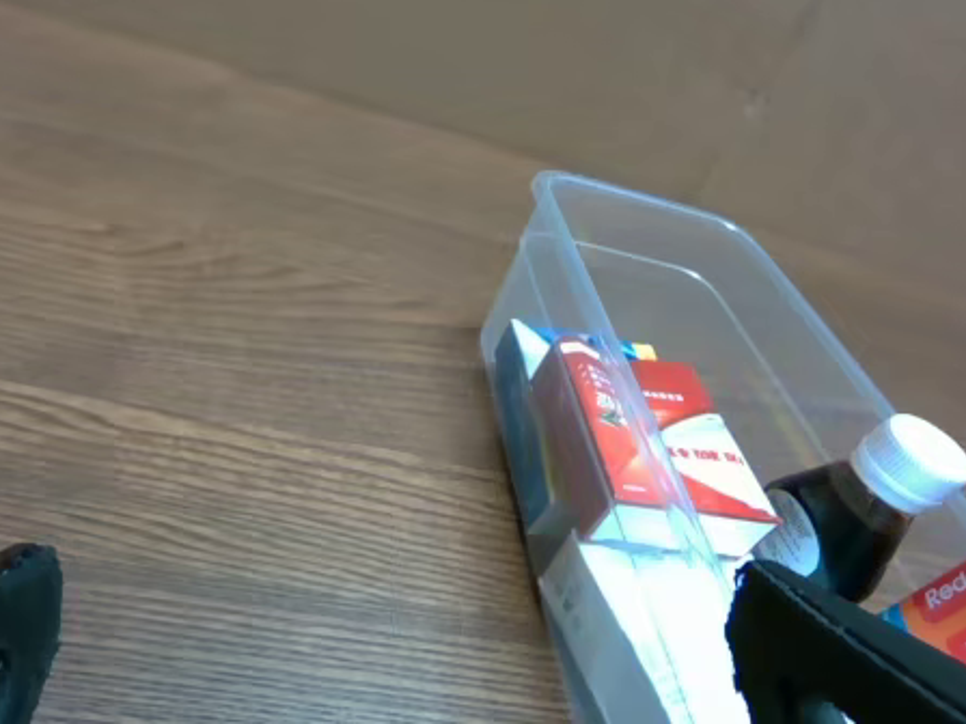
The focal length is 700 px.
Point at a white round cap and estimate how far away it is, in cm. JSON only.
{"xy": [911, 462], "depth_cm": 23.7}
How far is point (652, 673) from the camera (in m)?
0.224
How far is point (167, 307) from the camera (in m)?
0.337
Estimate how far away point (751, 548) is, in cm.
26.4
